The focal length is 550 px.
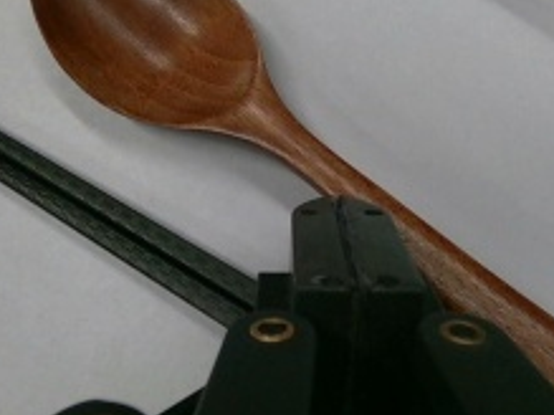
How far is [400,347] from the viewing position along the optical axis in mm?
74

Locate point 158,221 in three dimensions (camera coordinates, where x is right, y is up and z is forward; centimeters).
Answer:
(-2.6, -0.3, 12.2)

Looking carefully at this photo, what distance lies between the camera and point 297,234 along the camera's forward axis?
0.087 meters

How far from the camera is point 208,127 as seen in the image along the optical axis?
0.395 feet

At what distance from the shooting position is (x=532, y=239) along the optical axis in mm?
116

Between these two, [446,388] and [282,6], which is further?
[282,6]

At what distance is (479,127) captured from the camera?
127mm

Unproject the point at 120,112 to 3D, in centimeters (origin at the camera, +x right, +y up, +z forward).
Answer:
(-3.6, 2.1, 12.4)

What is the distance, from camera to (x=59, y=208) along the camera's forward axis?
0.124 m

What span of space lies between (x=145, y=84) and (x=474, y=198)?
0.080 metres

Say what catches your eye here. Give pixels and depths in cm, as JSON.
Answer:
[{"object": "wooden spoon", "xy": [142, 21], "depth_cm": 13.4}]

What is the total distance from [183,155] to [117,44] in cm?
3.3

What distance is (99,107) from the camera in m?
0.134

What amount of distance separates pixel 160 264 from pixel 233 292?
1.7 cm

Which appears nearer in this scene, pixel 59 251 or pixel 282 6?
pixel 59 251

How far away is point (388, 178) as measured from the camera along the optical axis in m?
0.123

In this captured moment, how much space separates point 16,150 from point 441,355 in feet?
0.356

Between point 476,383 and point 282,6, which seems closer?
point 476,383
